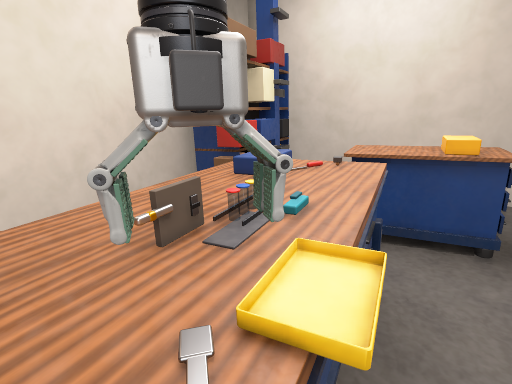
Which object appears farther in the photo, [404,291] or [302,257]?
[404,291]

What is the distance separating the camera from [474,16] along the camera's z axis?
3.168m

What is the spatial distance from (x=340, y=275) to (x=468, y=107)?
12.483 ft

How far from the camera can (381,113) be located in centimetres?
381.4

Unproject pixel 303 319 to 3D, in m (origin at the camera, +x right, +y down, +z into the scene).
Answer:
(0.076, 0.205, 0.467)

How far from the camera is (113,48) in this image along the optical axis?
2.426 meters

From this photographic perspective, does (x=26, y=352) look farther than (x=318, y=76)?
No

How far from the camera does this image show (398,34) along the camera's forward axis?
351.7 centimetres

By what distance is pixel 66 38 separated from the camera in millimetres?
2094

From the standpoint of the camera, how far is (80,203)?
2.294m

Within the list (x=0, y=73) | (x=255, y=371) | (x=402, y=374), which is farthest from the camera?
(x=0, y=73)

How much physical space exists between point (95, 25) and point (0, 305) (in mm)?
2430

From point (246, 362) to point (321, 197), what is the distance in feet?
2.661

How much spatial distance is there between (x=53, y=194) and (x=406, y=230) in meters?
2.789

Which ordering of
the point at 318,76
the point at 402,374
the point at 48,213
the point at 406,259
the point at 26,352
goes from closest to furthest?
1. the point at 26,352
2. the point at 402,374
3. the point at 48,213
4. the point at 406,259
5. the point at 318,76

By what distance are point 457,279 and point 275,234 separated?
1903 millimetres

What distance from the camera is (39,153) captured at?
6.579 ft

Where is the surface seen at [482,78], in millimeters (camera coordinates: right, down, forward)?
(2542, -1274, 3267)

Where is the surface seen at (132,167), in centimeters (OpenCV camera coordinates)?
(-114.7, -22.8, 270.3)

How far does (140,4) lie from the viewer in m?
0.195

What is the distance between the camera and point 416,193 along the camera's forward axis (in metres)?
2.396

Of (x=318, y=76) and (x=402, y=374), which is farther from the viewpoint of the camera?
(x=318, y=76)

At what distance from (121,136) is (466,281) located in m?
2.921
